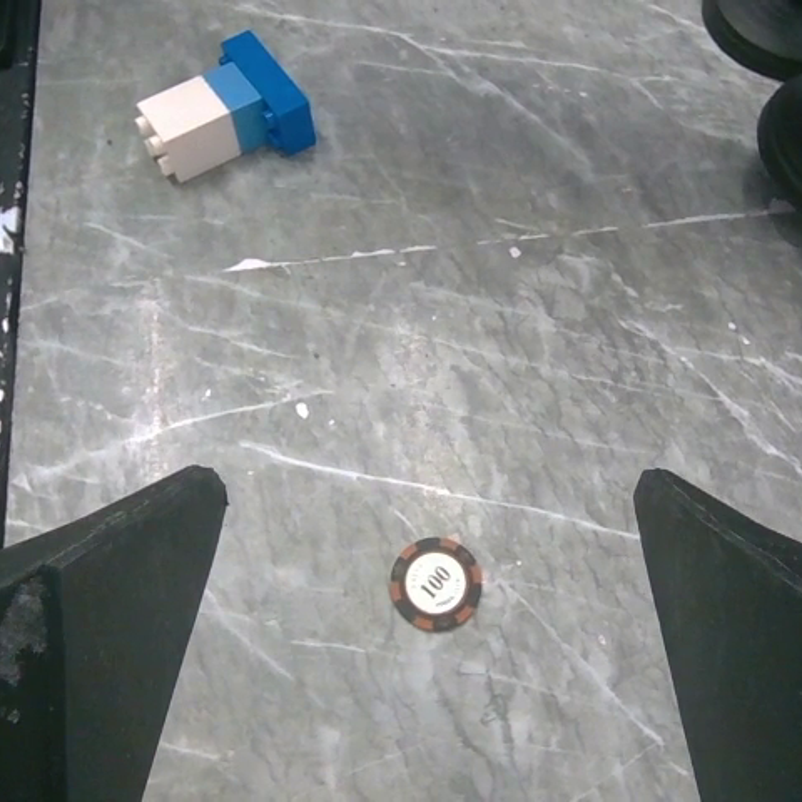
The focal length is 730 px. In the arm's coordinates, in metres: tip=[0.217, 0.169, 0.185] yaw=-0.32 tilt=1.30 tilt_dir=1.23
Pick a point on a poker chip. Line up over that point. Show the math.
Poker chip: at (435, 577)
Spot straight below the gripper: (408, 614)
Error right in the picture ≈ 0.011 m
Error up in the picture ≈ 0.016 m
Picture right, in the arm's axes = (cos(yaw), sin(yaw)) = (cos(-0.32), sin(-0.32)) = (0.949, -0.315)
Picture up, in the arm's axes = (-sin(yaw), cos(yaw)) = (0.315, 0.949)
Move = error right × picture right + error up × picture up = 0.011 × (0.949, -0.315) + 0.016 × (0.315, 0.949) = (0.015, 0.012) m
New position = tip + move = (0.217, 0.169) + (0.015, 0.012) = (0.232, 0.181) m
Length of the move = √(0.015² + 0.012²) = 0.019 m
Lined up to begin with (within 0.02 m)? 0.019 < 0.02, so yes
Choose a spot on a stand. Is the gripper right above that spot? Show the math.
Stand: at (774, 34)
Spot straight below the gripper: (408, 614)
Error right in the picture ≈ 0.223 m
Error up in the picture ≈ 0.356 m
Picture right, in the arm's axes = (cos(yaw), sin(yaw)) = (cos(-0.32), sin(-0.32)) = (0.949, -0.315)
Picture up, in the arm's axes = (-sin(yaw), cos(yaw)) = (0.315, 0.949)
Move = error right × picture right + error up × picture up = 0.223 × (0.949, -0.315) + 0.356 × (0.315, 0.949) = (0.324, 0.268) m
New position = tip + move = (0.217, 0.169) + (0.324, 0.268) = (0.541, 0.437) m
Length of the move = √(0.324² + 0.268²) = 0.420 m
Lined up (within 0.02 m)? 0.420 ≥ 0.02, so no
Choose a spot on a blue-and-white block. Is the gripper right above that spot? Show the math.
Blue-and-white block: at (228, 112)
Spot straight below the gripper: (408, 614)
Error right in the picture ≈ -0.101 m
Error up in the picture ≈ 0.248 m
Picture right, in the arm's axes = (cos(yaw), sin(yaw)) = (cos(-0.32), sin(-0.32)) = (0.949, -0.315)
Picture up, in the arm's axes = (-sin(yaw), cos(yaw)) = (0.315, 0.949)
Move = error right × picture right + error up × picture up = -0.101 × (0.949, -0.315) + 0.248 × (0.315, 0.949) = (-0.018, 0.267) m
New position = tip + move = (0.217, 0.169) + (-0.018, 0.267) = (0.199, 0.436) m
Length of the move = √((-0.018)² + 0.267²) = 0.268 m
Lined up (within 0.02 m)? 0.268 ≥ 0.02, so no
